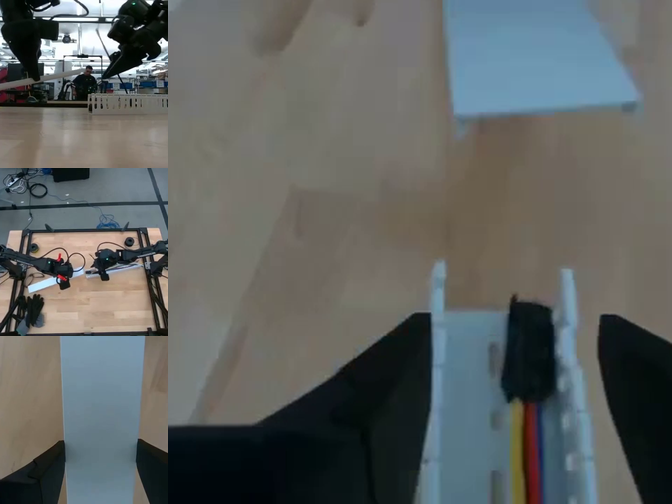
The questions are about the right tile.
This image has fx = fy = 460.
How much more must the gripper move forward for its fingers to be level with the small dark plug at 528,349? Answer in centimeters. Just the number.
6.4
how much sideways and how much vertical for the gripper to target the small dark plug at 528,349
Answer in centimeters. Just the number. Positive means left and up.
(-1.4, -4.5)
